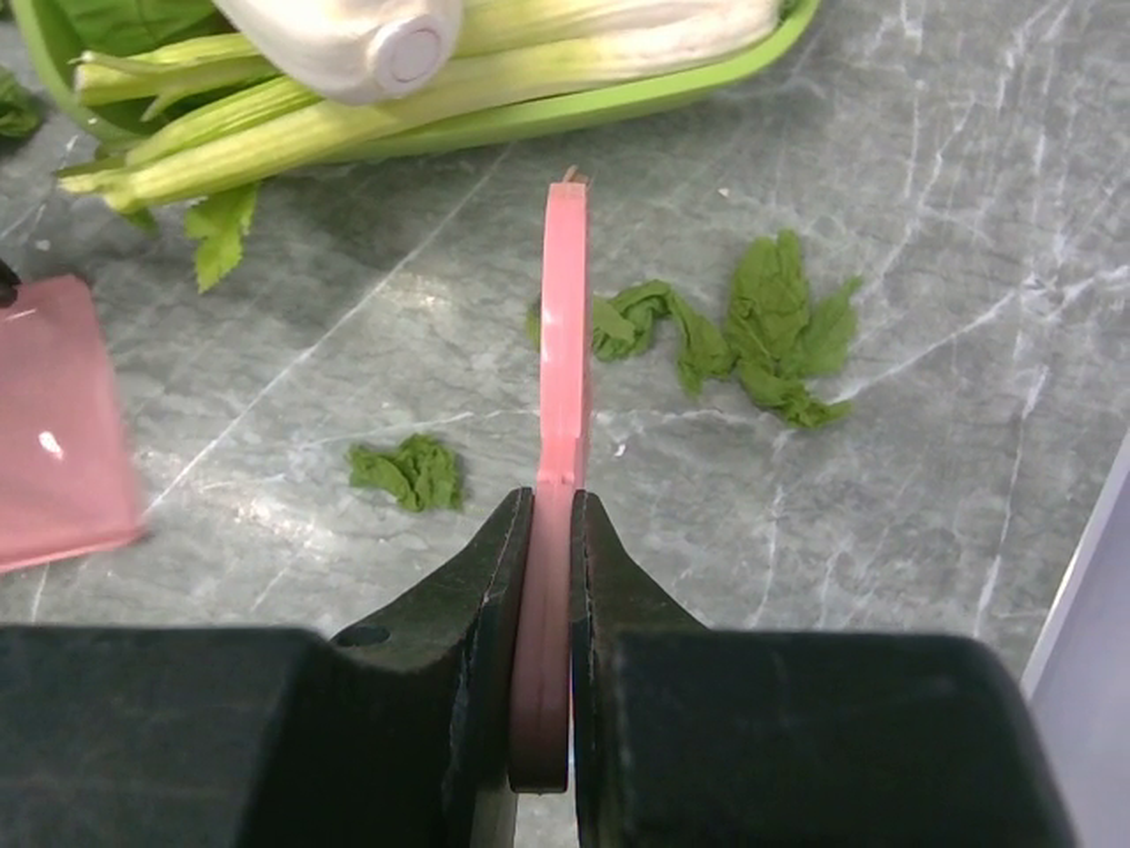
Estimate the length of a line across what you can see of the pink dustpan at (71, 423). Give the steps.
True size ≈ 14.8 cm
Opposite edges: (71, 278), (71, 555)
Size in pixels = 555 − 278 = 277 px
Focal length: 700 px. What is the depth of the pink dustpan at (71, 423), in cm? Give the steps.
Distance from the camera = focal length × true size ÷ size in pixels = 700 × 14.8 ÷ 277 = 37.4 cm
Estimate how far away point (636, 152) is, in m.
0.38
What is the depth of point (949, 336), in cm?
38.7
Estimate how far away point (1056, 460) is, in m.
0.39
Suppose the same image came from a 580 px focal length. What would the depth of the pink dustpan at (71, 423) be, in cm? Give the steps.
Distance from the camera = focal length × true size ÷ size in pixels = 580 × 14.8 ÷ 277 = 31.0 cm
